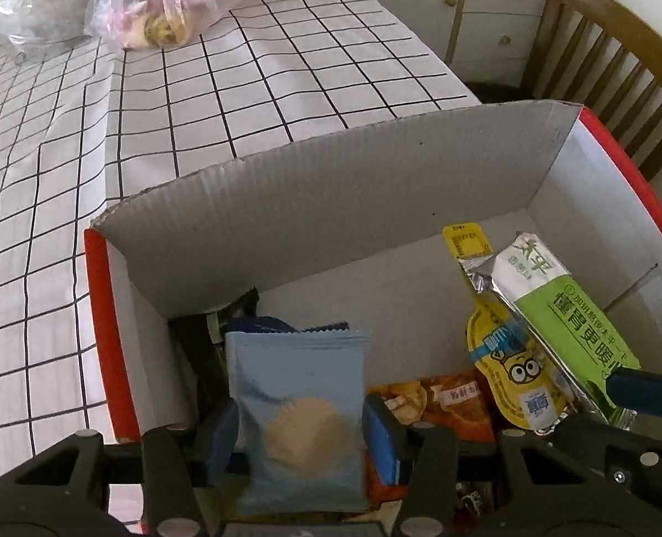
Operator: Give me the range from the camera to the light blue packet seen at (303,415).
Robot: 16 cm
Operator: How far off is the orange snack bag seen at (449,399) from whoever took this picture?
Robot: 19 cm
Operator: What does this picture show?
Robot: A gripper holds a light blue packet over an open cardboard box with red edges that contains several colorful snack packets, on a table with a white and black checked cloth.
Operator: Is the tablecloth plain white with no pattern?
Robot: No, it has a grid of dark lines on it.
Operator: Could you figure out which of the surface at (457,233) and the yellow minion pouch seen at (510,366) is farther away?
Robot: the surface at (457,233)
